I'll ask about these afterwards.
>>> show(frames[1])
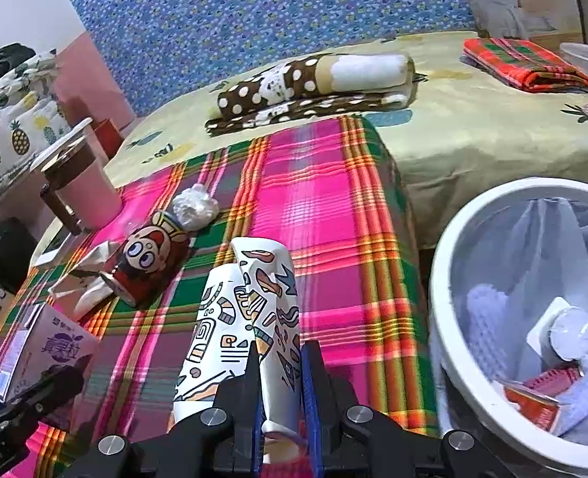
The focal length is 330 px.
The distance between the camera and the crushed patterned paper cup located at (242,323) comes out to 11.6cm.
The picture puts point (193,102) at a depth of 121.8cm.
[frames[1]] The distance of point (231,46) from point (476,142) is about 117.2cm.
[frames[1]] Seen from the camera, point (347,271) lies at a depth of 23.8cm.
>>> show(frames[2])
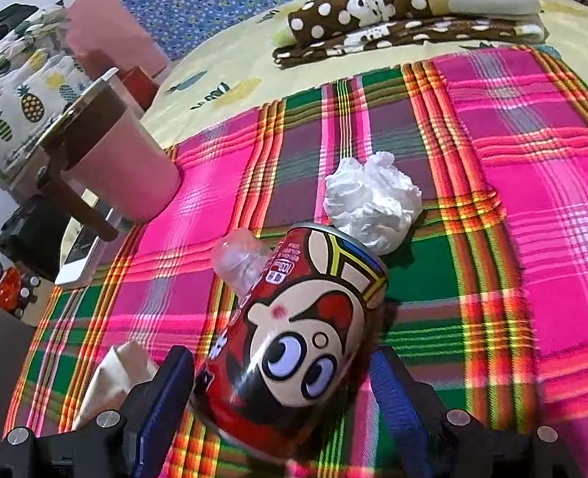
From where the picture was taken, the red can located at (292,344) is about 10.5cm away.
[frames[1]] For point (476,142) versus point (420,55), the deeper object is point (420,55).
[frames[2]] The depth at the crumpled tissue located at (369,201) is 14.6cm.
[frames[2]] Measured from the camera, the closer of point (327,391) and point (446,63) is point (327,391).
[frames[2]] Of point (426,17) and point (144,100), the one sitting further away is point (144,100).
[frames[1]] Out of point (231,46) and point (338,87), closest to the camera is point (338,87).
